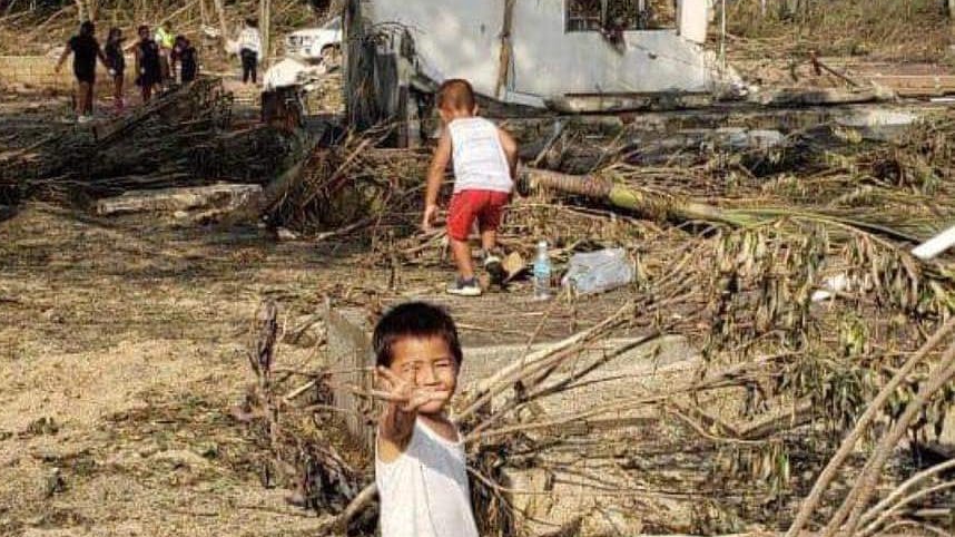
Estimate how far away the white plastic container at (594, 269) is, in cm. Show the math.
Edge pixels: (562, 277), (634, 266)
True size ≈ 36.0 cm
Size in the image = √((634 − 562)² + (277 − 266)²) = 73 px
Focal length ≈ 1430 px
Distance from the camera = focal length × true size / size in the image = 1430 × 36.0 / 73 = 705.2 cm
